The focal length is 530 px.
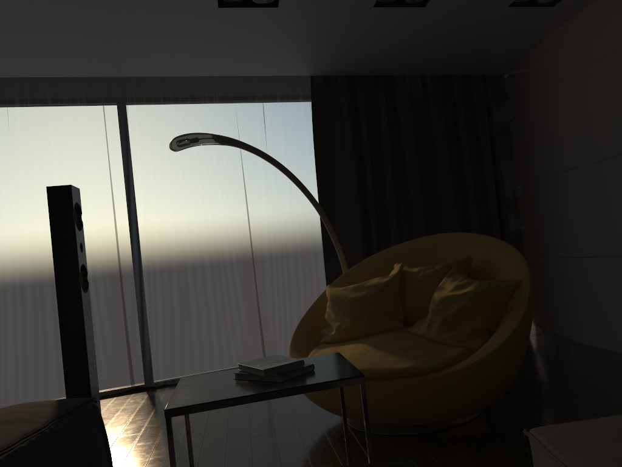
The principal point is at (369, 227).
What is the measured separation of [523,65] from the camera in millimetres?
4856

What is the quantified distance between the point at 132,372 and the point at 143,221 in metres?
1.27

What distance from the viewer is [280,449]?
8.88 ft

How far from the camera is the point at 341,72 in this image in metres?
4.63

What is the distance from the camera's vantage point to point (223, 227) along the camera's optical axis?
15.6 feet

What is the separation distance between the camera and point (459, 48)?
439cm

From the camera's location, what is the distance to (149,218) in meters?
4.57

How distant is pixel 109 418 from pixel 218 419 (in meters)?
0.93

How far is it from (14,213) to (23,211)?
70mm

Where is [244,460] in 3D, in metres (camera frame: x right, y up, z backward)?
(-0.62, -1.14, -2.62)

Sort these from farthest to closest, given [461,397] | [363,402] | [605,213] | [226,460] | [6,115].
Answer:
[6,115] → [605,213] → [226,460] → [461,397] → [363,402]

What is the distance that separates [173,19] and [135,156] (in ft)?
5.24

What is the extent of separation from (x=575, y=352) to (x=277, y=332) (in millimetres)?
2527

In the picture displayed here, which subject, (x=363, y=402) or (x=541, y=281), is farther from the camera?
(x=541, y=281)

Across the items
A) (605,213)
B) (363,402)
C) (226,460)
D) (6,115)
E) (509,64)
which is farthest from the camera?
(509,64)

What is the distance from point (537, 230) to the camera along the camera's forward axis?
16.3 ft

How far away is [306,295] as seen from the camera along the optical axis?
499cm

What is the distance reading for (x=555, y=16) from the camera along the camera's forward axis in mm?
3951

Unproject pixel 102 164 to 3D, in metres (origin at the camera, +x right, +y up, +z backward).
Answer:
(-2.24, 0.53, -4.48)

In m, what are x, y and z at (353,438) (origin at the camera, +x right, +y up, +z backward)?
(-0.09, -1.08, -2.74)

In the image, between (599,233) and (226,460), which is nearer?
(226,460)

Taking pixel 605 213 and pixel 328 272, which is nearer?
pixel 605 213

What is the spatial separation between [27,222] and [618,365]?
455cm
